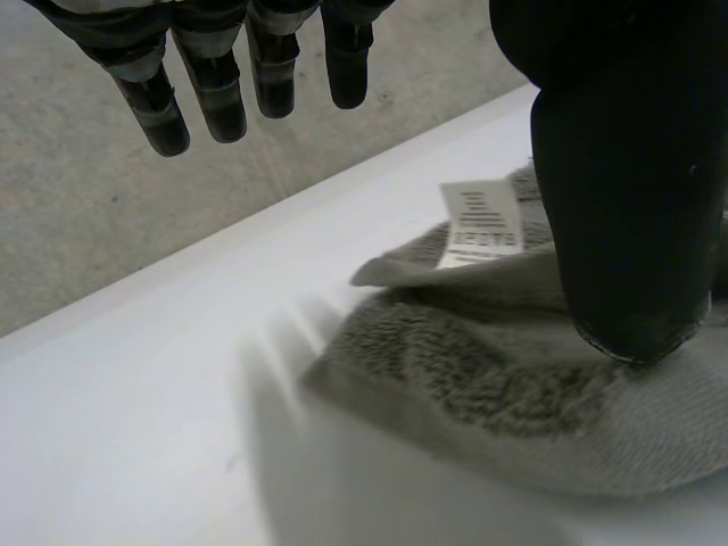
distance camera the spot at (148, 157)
The depth is 57.9 centimetres.
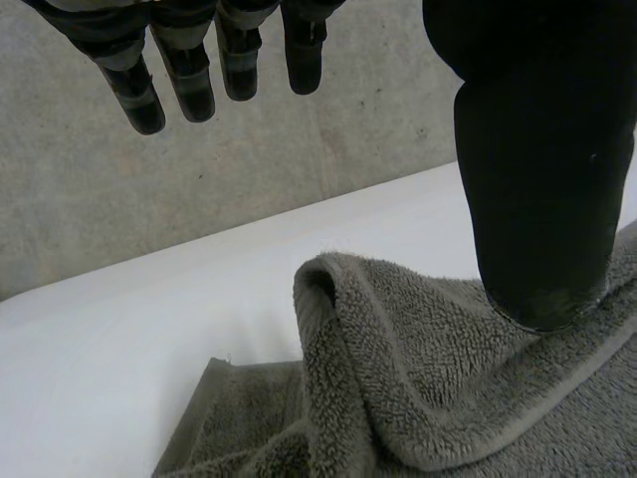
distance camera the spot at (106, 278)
The depth is 57.3 centimetres.
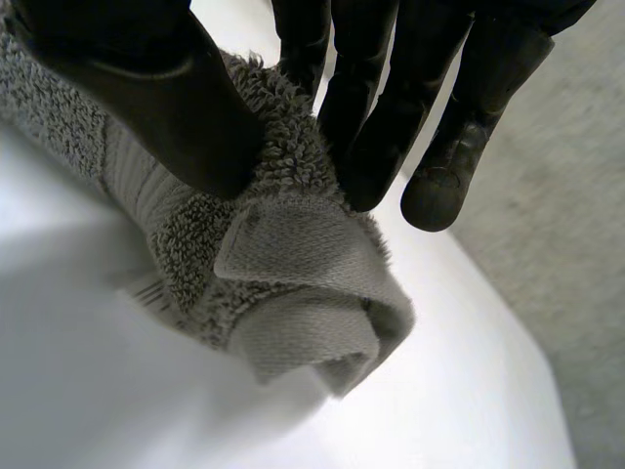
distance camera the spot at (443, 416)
The depth is 26.4 centimetres.
